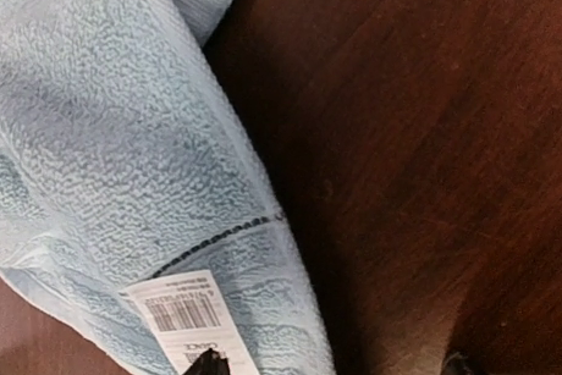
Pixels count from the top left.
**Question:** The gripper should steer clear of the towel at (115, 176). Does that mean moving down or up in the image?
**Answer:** down

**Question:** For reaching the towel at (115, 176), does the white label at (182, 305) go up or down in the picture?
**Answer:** up

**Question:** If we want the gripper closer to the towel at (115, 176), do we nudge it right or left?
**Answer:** left

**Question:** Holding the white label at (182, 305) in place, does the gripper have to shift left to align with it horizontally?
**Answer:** yes

